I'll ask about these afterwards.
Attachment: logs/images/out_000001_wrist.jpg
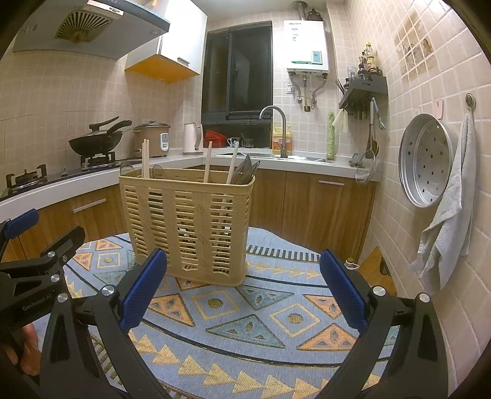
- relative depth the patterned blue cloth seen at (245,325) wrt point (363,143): -34.7 inches
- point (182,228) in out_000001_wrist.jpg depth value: 9.0 inches
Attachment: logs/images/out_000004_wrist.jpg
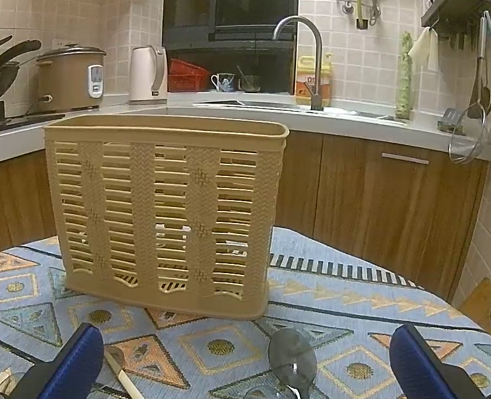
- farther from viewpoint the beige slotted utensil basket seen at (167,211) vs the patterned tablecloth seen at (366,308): the patterned tablecloth
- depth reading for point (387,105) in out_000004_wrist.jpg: 57.7 inches
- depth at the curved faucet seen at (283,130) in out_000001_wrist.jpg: 52.6 inches
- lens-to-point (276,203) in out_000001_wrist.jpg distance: 42.2 inches
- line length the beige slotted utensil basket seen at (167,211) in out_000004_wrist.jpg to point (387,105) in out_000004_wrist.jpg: 57.6 inches
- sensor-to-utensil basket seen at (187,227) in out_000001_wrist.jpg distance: 8.9 inches
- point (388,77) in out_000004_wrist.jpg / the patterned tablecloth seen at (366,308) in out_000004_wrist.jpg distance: 55.5 inches
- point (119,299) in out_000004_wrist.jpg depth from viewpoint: 11.1 inches
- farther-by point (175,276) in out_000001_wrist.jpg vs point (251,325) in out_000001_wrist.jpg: 2.7 inches
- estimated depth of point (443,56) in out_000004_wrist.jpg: 46.3 inches
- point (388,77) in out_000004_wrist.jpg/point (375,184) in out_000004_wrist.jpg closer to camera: point (375,184) in out_000004_wrist.jpg
